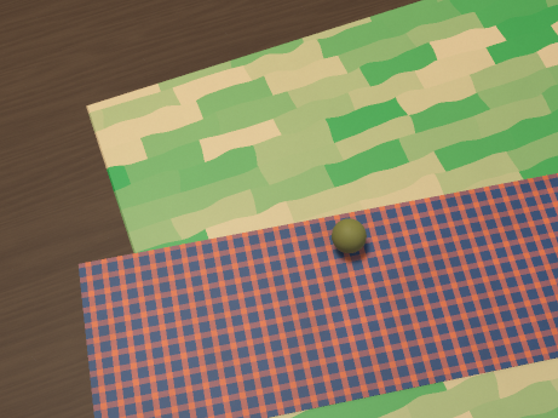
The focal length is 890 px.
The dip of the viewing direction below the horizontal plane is 65°.
